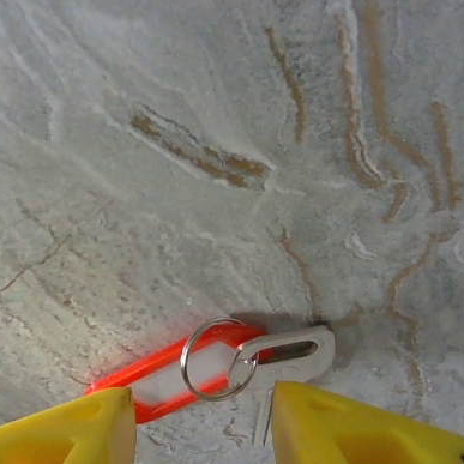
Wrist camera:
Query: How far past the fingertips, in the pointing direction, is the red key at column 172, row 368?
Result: Roughly 13 mm.
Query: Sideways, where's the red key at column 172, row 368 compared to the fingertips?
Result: 7 mm left.
